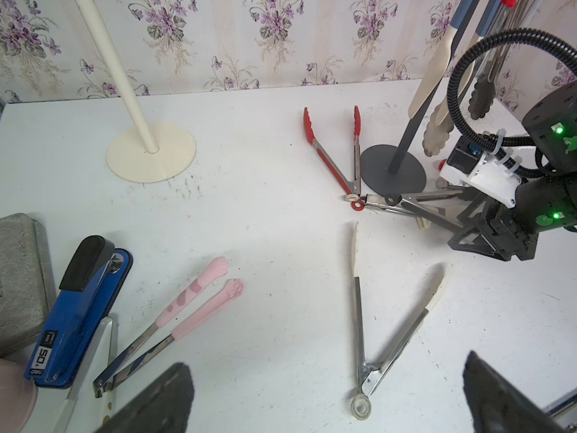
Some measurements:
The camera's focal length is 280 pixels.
The along-axis distance from the fingertips to the blue stapler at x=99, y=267 works out to 21 centimetres.
The along-axis distance from the fingertips to the grey case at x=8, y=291 works out to 18 centimetres.
From the hand's current position, the grey case is to the left.
Centering the tool tip on the blue stapler calls for a sideways translation of 27 centimetres left.
